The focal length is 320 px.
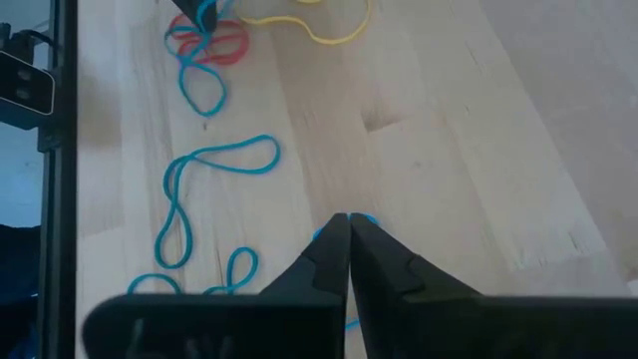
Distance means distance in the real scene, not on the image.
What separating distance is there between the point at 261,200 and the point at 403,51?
13.5cm

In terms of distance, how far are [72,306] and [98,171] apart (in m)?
0.101

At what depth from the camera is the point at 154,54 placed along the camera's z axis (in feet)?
0.892

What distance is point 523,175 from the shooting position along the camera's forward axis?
0.174m

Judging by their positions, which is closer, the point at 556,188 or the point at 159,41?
the point at 556,188

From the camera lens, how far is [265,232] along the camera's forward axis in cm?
20.4

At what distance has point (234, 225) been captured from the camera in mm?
211

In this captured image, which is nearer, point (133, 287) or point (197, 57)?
point (133, 287)

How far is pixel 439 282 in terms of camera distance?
6.3 cm

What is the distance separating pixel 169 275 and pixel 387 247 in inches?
7.21

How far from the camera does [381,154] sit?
19.8 centimetres

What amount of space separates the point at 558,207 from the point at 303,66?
177mm

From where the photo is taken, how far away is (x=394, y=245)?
81 mm

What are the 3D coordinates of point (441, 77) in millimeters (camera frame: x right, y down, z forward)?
(78, -64, 201)

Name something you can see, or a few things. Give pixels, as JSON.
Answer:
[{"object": "blue bands", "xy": [174, 200]}]

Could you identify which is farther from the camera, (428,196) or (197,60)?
(197,60)

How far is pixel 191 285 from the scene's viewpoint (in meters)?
0.208

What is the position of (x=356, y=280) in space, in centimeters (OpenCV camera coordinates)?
(1.2, 3.0, 9.5)
